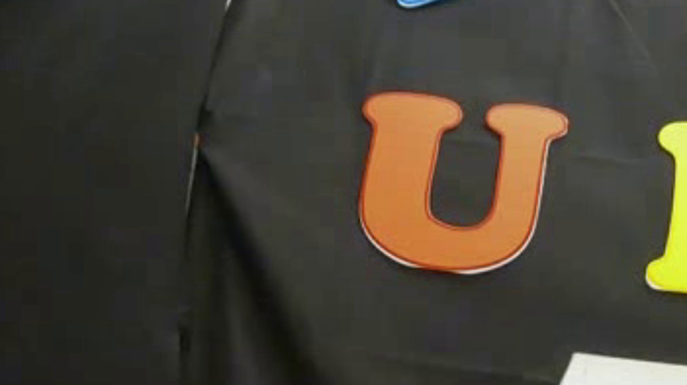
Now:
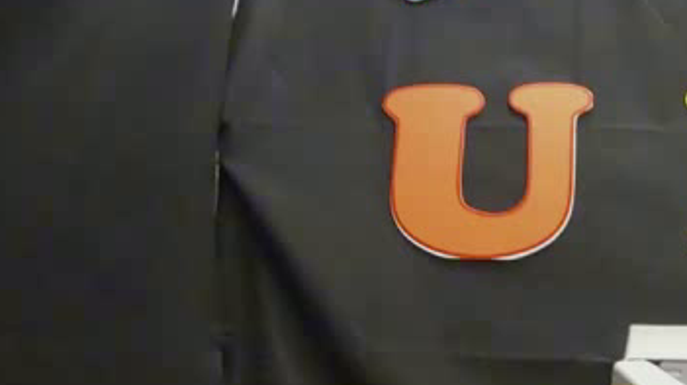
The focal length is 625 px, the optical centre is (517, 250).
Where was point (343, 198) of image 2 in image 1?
[314, 196]
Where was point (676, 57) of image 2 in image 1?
[655, 91]
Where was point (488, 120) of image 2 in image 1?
[463, 134]
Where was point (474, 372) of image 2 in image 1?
[422, 379]
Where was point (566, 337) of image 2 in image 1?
[513, 354]
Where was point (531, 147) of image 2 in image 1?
[501, 166]
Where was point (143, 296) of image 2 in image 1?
[112, 277]
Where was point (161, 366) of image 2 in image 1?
[122, 346]
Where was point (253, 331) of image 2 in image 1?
[213, 318]
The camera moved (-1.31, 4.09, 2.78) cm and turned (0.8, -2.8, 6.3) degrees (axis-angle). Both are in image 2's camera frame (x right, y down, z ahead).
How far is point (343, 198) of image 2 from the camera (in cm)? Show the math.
Same point in image 1: (314, 196)
Lens distortion: too large to triangulate
Estimated depth ≈ 86.1 cm
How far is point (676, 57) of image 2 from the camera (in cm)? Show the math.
Same point in image 1: (655, 91)
Lens distortion: too large to triangulate
Estimated depth ≈ 86.2 cm
